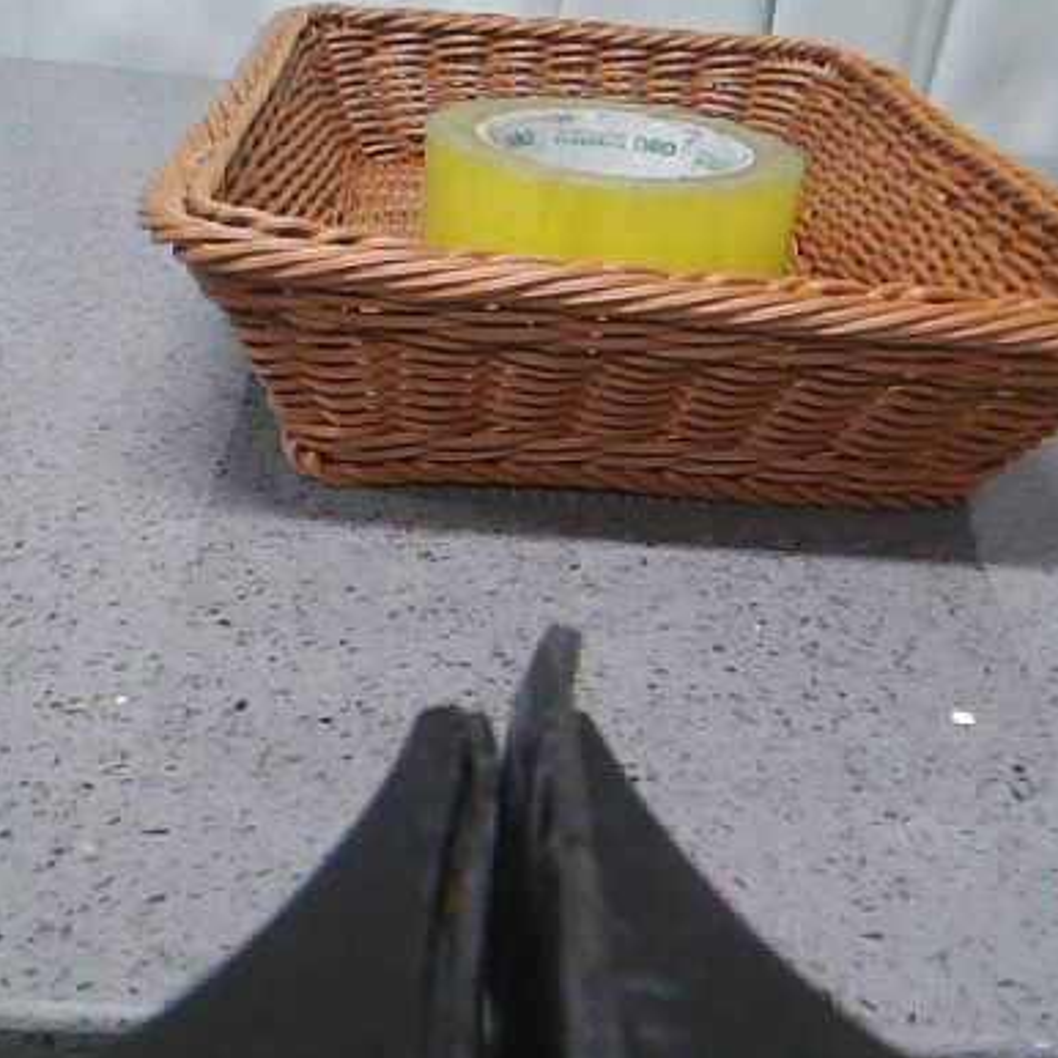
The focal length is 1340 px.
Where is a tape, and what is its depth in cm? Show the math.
Position in the image: (530, 176)
Edges: (426, 167), (798, 196)
Size in pixels = √((798 − 426)² + (196 − 167)²) = 373 px
Actual size ≈ 10.4 cm
Distance from the camera = focal length × actual size ÷ size in pixels = 1340 × 10.4 ÷ 373 = 37.4 cm
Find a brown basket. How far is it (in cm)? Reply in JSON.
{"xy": [957, 308], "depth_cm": 27.8}
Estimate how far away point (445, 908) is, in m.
0.08
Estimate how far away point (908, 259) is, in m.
0.42
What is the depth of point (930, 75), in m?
0.75
